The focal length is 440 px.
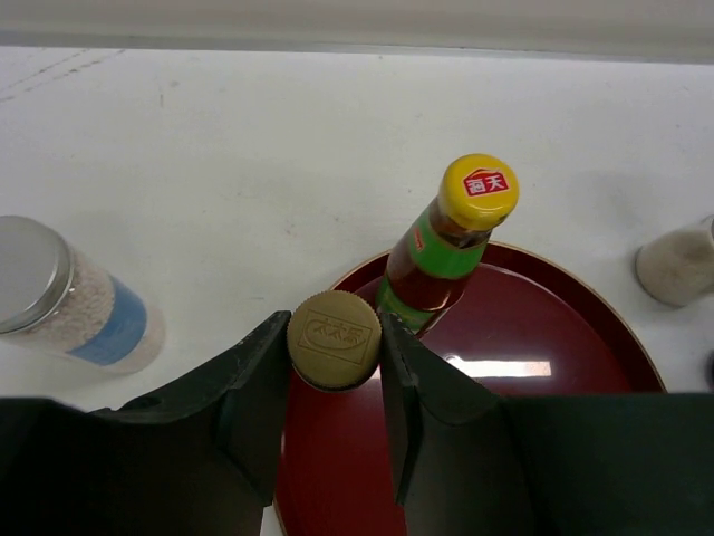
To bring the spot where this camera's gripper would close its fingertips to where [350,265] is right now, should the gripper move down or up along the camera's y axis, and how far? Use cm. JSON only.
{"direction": "up", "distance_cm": 2.4}

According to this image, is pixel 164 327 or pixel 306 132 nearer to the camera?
pixel 164 327

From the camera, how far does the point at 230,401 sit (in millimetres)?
77

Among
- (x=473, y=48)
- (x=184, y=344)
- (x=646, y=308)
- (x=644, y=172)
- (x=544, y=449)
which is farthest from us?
(x=473, y=48)

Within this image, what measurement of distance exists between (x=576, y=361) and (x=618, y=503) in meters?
0.37

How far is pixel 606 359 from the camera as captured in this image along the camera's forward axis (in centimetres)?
35.8

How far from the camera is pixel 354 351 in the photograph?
0.13 meters

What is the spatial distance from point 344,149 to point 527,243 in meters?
0.19

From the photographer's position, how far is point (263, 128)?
16.58 inches

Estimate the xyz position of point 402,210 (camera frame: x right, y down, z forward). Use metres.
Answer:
(0.049, -0.058, 0.399)

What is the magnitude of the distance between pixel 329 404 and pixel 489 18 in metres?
0.43

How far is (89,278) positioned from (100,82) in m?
0.29

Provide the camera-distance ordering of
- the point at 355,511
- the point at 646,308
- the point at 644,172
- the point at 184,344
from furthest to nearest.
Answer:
the point at 644,172 > the point at 646,308 > the point at 184,344 > the point at 355,511

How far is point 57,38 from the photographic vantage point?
1.466 ft

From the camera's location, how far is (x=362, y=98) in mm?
441

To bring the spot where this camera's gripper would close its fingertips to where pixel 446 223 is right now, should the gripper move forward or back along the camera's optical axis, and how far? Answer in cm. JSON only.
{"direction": "forward", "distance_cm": 4.8}

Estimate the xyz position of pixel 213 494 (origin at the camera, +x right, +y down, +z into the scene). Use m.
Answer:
(-0.022, 0.035, 0.069)

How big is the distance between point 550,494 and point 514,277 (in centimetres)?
37.0

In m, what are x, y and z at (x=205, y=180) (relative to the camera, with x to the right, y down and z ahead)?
(-0.131, -0.086, 0.398)

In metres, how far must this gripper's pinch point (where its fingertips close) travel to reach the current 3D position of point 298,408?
0.20

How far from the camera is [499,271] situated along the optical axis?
14.90 inches

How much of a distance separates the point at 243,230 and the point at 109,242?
0.11 meters

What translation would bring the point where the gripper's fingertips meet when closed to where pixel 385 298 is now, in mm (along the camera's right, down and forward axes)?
(30, 0, 149)

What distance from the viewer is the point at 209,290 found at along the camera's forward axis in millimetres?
361

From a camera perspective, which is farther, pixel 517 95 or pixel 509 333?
pixel 517 95

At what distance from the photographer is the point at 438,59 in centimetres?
46.6
